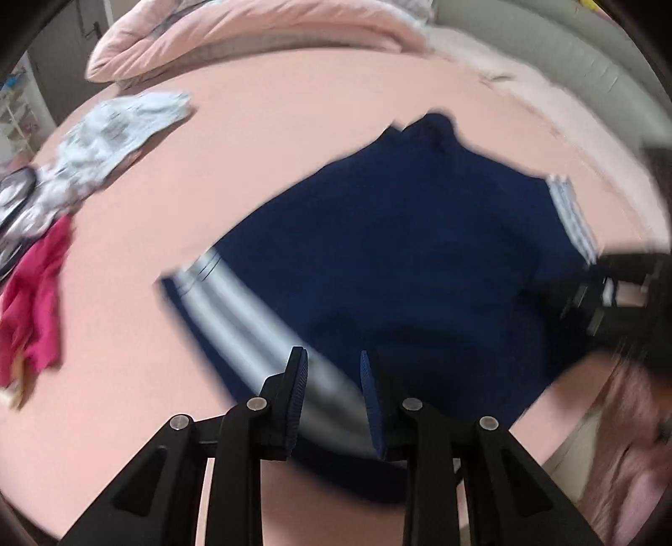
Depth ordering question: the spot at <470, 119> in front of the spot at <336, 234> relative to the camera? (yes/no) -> no
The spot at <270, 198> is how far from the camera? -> approx. 196 millimetres
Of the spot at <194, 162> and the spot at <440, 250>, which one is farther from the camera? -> the spot at <194, 162>
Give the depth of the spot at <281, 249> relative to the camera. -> approx. 158 millimetres
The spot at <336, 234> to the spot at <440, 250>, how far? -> approx. 69 millimetres
